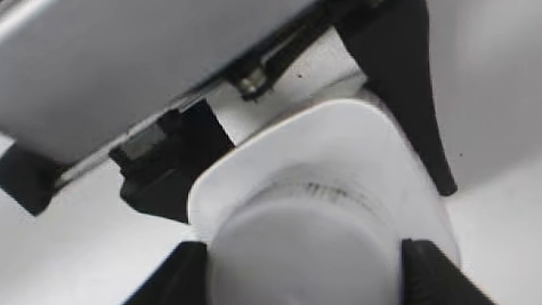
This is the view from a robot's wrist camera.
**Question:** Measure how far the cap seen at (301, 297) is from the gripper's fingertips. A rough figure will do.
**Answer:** Around 2 centimeters, I'd say.

